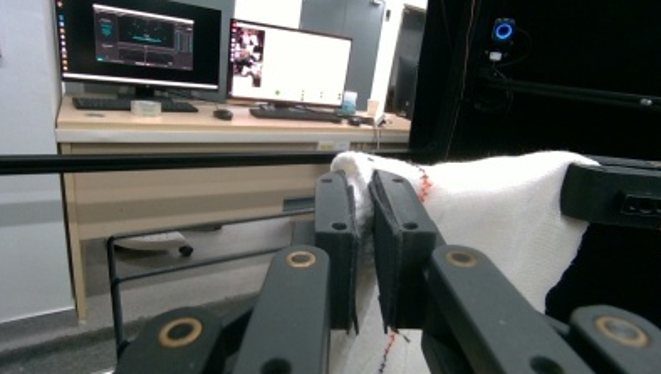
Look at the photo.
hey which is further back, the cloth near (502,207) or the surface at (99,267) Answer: the surface at (99,267)
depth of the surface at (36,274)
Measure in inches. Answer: approx. 46.0 inches
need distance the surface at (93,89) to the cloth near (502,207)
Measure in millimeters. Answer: approx. 1734 millimeters
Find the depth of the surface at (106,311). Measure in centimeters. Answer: approx. 137.8 centimeters
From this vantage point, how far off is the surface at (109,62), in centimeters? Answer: approx. 141.6 centimeters
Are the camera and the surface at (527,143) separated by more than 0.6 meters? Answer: yes
